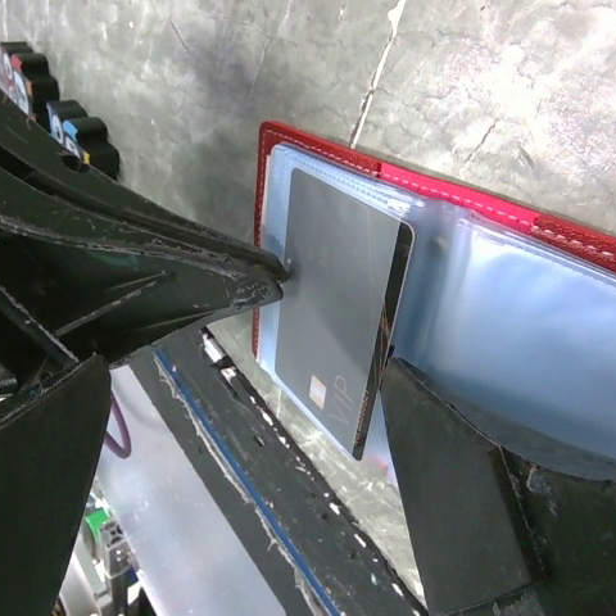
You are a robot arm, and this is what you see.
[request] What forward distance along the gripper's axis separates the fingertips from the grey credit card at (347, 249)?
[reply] 3.0 centimetres
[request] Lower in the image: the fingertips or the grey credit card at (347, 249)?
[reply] The fingertips
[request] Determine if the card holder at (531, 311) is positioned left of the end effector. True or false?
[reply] False
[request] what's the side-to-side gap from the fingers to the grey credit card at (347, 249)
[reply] 3.0 centimetres right
